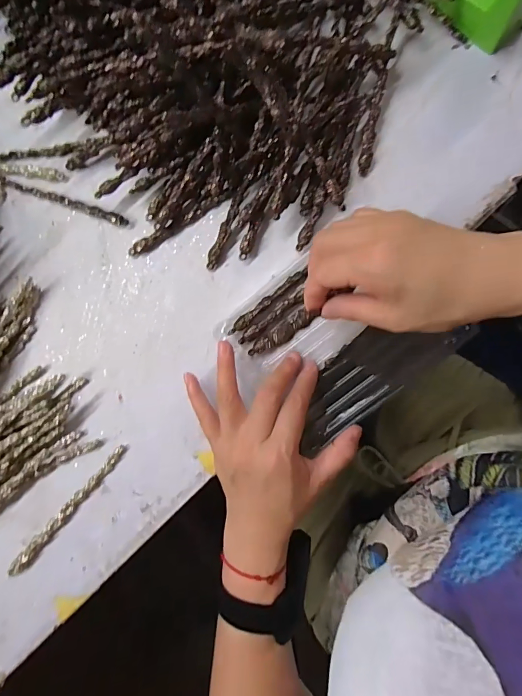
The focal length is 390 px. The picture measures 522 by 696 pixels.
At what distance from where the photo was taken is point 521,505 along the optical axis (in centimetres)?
22.6

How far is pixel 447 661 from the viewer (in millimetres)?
208

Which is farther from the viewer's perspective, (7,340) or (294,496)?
(7,340)

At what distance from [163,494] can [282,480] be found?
0.12 meters

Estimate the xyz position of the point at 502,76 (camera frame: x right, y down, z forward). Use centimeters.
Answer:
(22.3, -25.1, 33.3)

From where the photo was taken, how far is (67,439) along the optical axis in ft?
1.25

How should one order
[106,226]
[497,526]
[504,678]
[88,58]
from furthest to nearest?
1. [106,226]
2. [88,58]
3. [497,526]
4. [504,678]

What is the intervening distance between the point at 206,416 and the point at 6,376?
219 millimetres

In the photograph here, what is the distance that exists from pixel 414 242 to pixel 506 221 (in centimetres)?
54.4

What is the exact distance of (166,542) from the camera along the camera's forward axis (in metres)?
0.65

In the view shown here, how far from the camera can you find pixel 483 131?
1.116 ft

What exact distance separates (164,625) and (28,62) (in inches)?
28.74

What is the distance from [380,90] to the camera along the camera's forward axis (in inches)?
13.09

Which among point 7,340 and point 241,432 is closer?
point 241,432

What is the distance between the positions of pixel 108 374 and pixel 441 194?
356 millimetres

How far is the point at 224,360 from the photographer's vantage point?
13.15 inches

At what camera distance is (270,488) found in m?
0.32

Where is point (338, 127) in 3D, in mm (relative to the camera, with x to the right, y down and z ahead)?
(70, -201, 333)

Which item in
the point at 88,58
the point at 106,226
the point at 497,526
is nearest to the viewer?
the point at 497,526

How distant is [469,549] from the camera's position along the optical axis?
22.8cm

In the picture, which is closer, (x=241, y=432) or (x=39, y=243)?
(x=241, y=432)

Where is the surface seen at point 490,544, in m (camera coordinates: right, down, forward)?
(0.119, 0.099, 0.222)
